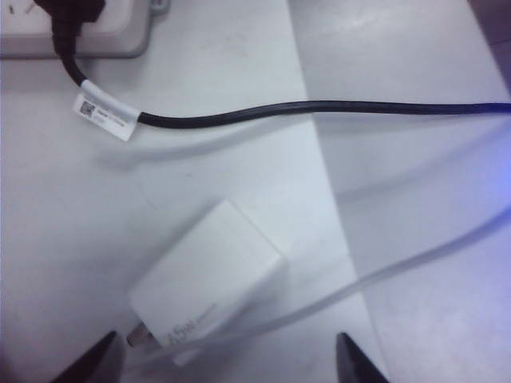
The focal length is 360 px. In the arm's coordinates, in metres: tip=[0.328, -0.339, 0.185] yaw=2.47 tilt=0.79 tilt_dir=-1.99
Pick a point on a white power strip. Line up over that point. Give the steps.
White power strip: at (120, 35)
Going straight down, the gripper lands at: (288, 312)
Gap right in the picture ≈ -0.096 m
Gap up in the picture ≈ 0.154 m
Picture right, in the arm's axes = (cos(yaw), sin(yaw)) = (cos(2.47), sin(2.47)) = (-0.783, 0.622)
Picture up, in the arm's axes = (-sin(yaw), cos(yaw)) = (-0.622, -0.783)
Move = gap right · picture right + gap up · picture up = -0.096 · (-0.783, 0.622) + 0.154 · (-0.622, -0.783) = (-0.021, -0.180) m
Goal = tip + move = (0.328, -0.339) + (-0.021, -0.180) = (0.307, -0.519) m
Length of the move = √((-0.021)² + (-0.180)²) = 0.181 m
Lined up already (within 0.02 m)? 0.181 ≥ 0.02, so no
